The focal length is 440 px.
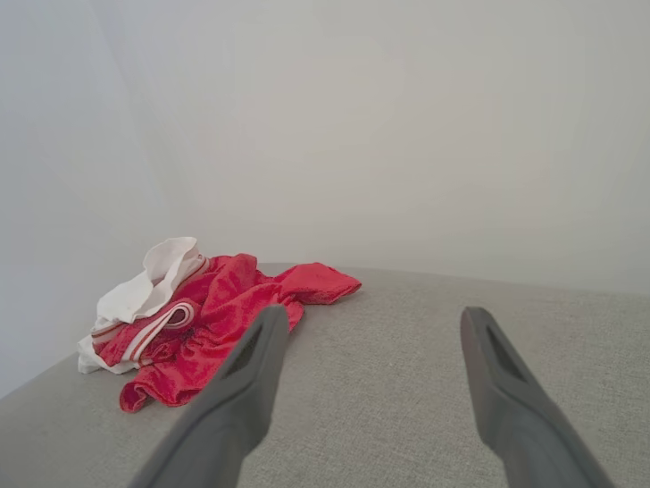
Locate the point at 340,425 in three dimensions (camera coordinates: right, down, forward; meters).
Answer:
(0.011, 0.125, 0.305)

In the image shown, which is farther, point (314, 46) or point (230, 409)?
point (314, 46)

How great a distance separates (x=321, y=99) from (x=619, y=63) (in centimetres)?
41.2

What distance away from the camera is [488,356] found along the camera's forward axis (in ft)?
0.281

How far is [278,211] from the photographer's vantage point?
88.4cm

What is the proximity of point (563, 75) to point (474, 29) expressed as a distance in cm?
11.9

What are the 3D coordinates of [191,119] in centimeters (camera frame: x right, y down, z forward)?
(-26.7, -25.2, 92.0)

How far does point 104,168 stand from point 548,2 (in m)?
0.928

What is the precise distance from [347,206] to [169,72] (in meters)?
0.466

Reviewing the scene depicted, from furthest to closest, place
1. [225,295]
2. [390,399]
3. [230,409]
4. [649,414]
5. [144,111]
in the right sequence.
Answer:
[144,111], [225,295], [390,399], [649,414], [230,409]

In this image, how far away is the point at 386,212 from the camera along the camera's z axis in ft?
2.368

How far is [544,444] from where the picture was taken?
68 millimetres

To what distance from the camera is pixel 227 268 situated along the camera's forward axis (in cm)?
48.9

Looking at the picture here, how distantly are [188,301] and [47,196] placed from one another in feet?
2.200

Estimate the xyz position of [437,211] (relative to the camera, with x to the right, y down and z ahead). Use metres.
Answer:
(0.172, -0.049, 0.661)

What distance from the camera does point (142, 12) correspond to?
0.877 meters

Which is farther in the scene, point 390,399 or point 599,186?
point 599,186

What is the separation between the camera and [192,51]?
0.833m

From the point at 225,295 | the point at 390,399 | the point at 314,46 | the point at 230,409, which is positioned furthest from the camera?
the point at 314,46

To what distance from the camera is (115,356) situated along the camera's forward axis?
0.430m

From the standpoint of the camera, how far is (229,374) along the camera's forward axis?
8.8cm

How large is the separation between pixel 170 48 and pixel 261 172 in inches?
11.62

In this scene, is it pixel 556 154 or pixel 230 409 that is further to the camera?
pixel 556 154
